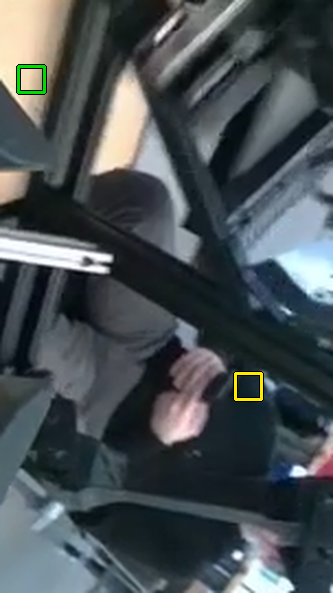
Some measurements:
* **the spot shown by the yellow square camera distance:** 1.727 metres.
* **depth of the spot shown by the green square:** 0.562 metres.
